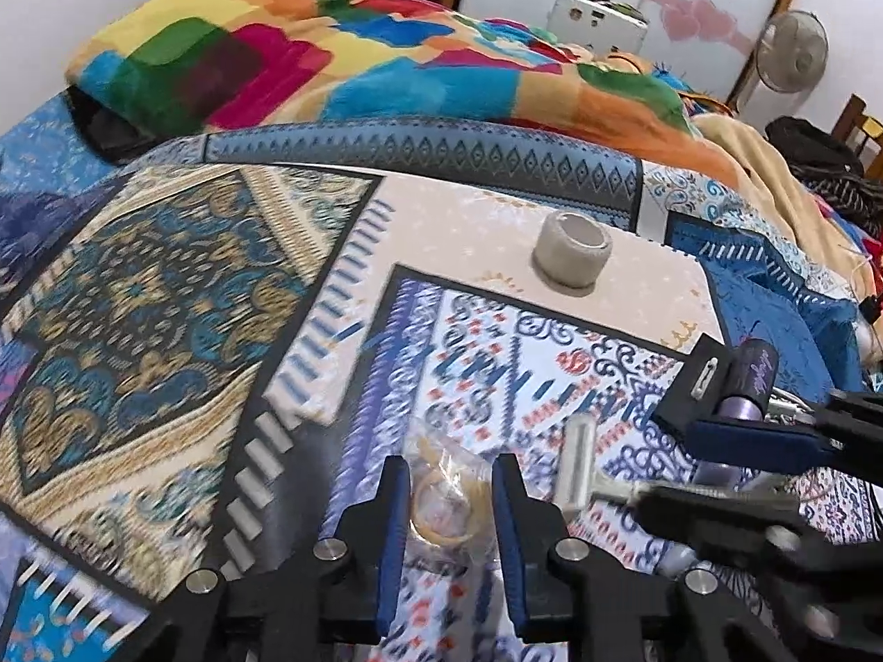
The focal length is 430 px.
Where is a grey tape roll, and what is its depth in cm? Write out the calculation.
Pixel: (574, 249)
Edges: (537, 239), (605, 265)
Apparent size = √((605 - 537)² + (265 - 239)²) = 73 px
Real size ≈ 3.6 cm
Depth = focal length × real size / apparent size = 430 × 3.6 / 73 = 21.2 cm
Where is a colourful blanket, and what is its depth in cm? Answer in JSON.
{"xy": [341, 53], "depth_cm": 36.7}
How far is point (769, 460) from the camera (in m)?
0.110
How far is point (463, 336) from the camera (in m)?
0.175
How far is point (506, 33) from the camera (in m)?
0.659
